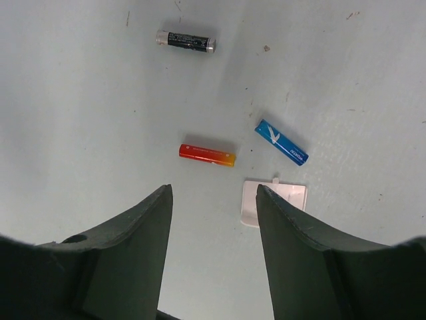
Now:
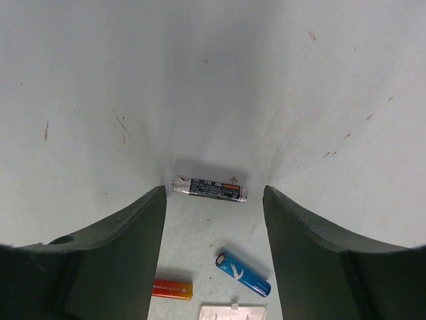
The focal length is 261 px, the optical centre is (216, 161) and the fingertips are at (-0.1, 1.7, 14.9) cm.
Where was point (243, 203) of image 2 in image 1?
[276, 69]
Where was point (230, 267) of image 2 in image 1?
[267, 128]
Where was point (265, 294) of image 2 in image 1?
[301, 161]
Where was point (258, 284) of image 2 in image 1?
[295, 149]
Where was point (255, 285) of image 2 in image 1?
[291, 149]
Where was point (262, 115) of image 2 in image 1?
out of view
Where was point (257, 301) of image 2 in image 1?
[297, 180]
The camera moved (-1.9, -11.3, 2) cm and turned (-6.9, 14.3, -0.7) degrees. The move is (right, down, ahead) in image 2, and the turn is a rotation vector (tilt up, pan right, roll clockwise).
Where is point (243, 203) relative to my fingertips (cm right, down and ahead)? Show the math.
Same point in image 1: (276, 69)
Lens distortion: small
Without the rotation = (276, 69) rotated by (6.9, -14.3, 0.7) degrees = (212, 35)
Parallax in y = 35 - 203 = -168 px
Pixels from centre = 35 - 161 = -126 px
Depth = (focal length * move down - pixels from centre * move ahead) / parallax = (261 * (-11.3) - (-126) * 2) / (-168) = (-2949.3 - (-252)) / (-168) = -2697.3 / (-168) = 16.1 cm
Right of the camera = (x - centre x) * depth / focal length = (243 - 216) * 16.1 / 261 = 1.7 cm
Down from the camera = (y - centre y) * depth / focal length = (203 - 161) * 16.1 / 261 = 2.6 cm
Offset = (right, down, depth) - fingertips = (1.7, 2.6, 16.1) - (-0.1, 1.7, 14.9) = (1.8, 0.9, 1.2) cm
Would closing now pinch that exact spot? maybe
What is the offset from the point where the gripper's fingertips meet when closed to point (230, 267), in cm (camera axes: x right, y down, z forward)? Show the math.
Same point in image 1: (267, 128)
Lens distortion: small
Without the rotation = (267, 128) rotated by (6.9, -14.3, 0.7) degrees = (202, 96)
Parallax in y = 96 - 267 = -171 px
Pixels from centre = 96 - 161 = -65 px
Depth = (focal length * move down - pixels from centre * move ahead) / parallax = (261 * (-11.3) - (-65) * 2) / (-171) = (-2949.3 - (-130)) / (-171) = -2819.3 / (-171) = 16.5 cm
Right of the camera = (x - centre x) * depth / focal length = (230 - 216) * 16.5 / 261 = 0.9 cm
Down from the camera = (y - centre y) * depth / focal length = (267 - 161) * 16.5 / 261 = 6.7 cm
Offset = (right, down, depth) - fingertips = (0.9, 6.7, 16.5) - (-0.1, 1.7, 14.9) = (1.0, 5.0, 1.6) cm
Would closing now pinch that exact spot? no
